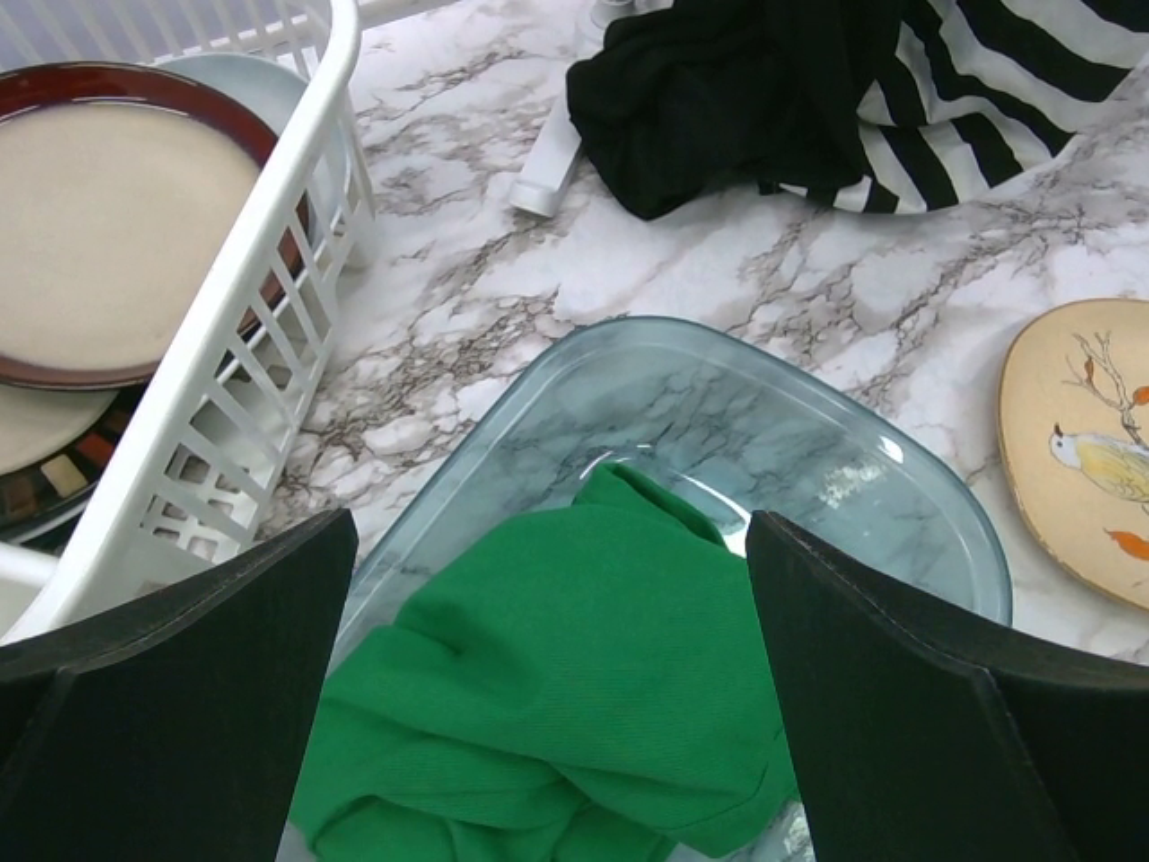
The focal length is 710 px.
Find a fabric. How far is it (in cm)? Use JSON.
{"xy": [884, 106], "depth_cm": 44.2}
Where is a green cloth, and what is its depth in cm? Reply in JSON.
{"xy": [564, 701], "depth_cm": 25.5}
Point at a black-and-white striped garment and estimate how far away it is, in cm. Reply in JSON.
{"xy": [991, 81], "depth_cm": 37.5}
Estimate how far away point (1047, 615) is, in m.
0.381
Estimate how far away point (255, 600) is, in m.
0.105
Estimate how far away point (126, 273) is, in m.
0.360
